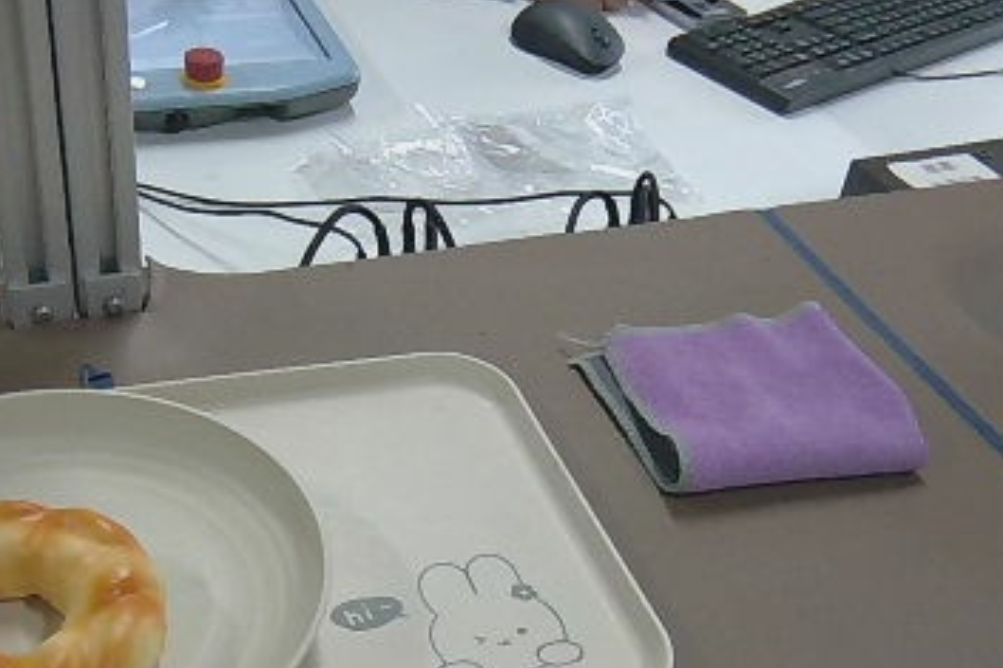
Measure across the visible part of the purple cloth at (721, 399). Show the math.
Physical size: about 13.6 cm
Edges: (611, 410), (893, 383)
Size in the image = sqrt((893 - 611)^2 + (410 - 383)^2) = 283 px
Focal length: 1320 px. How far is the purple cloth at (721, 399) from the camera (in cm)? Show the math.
Depth = focal length * physical size / size in the image = 1320 * 13.6 / 283 = 63.4 cm
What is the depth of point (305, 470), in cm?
56.3
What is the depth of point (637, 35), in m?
1.22
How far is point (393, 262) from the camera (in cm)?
69.8
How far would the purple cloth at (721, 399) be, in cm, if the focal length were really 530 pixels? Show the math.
Depth = focal length * physical size / size in the image = 530 * 13.6 / 283 = 25.5 cm
